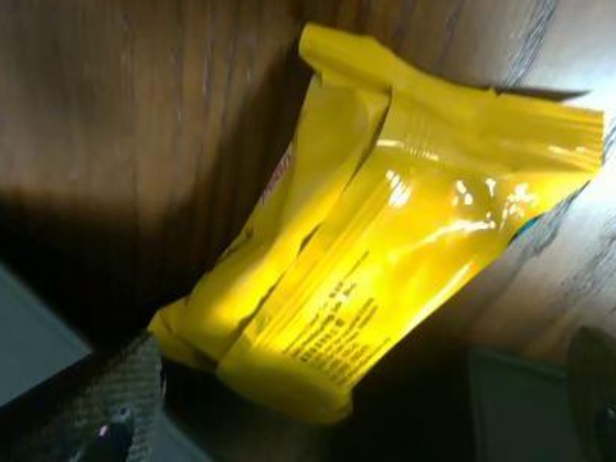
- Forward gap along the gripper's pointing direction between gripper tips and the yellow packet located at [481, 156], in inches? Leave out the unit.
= 0.7
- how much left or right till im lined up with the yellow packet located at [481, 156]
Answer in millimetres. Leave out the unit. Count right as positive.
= 24
